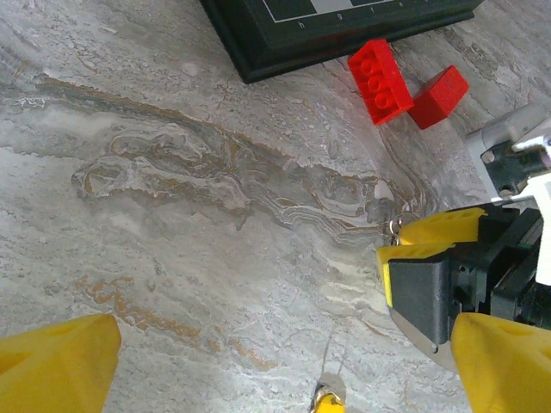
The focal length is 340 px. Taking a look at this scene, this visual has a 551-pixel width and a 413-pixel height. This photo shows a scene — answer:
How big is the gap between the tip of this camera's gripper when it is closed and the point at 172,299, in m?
0.121

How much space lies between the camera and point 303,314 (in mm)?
228

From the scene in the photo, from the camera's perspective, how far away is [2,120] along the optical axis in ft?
0.582

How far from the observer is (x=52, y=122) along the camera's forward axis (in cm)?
18.7

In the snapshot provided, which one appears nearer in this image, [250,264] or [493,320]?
[493,320]

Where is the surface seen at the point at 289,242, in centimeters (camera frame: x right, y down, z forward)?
(0.7, 2.4, 23.6)

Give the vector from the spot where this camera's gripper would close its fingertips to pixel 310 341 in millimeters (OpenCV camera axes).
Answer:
(19, 55, 133)

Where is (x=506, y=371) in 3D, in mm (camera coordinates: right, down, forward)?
(49, 36, 72)

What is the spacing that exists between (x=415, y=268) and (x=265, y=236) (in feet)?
0.315

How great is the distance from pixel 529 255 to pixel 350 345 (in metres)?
0.127

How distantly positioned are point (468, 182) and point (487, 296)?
0.209 metres

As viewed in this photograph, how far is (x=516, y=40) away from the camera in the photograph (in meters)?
0.464

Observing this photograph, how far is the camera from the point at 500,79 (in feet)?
1.375

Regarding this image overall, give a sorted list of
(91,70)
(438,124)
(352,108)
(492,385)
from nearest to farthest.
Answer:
(492,385), (91,70), (352,108), (438,124)

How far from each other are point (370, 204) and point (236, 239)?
12.0 cm

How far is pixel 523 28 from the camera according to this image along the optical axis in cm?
48.0

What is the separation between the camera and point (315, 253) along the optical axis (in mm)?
243

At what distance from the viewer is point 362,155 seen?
0.937ft

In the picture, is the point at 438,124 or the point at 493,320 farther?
the point at 438,124

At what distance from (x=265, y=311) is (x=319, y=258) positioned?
0.181 ft

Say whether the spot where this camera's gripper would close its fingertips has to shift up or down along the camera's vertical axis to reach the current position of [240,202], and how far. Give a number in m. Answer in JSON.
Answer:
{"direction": "up", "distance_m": 0.038}

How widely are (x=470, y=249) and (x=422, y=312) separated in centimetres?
4.6

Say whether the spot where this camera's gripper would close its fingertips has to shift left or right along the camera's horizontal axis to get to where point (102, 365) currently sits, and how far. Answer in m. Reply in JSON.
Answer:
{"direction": "left", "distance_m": 0.047}

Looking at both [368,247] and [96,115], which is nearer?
[96,115]

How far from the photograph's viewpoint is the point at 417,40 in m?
0.360

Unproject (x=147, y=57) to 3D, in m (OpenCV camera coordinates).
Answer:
(-0.087, -0.099, 0.221)

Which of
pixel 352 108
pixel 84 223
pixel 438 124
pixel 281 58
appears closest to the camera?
pixel 84 223
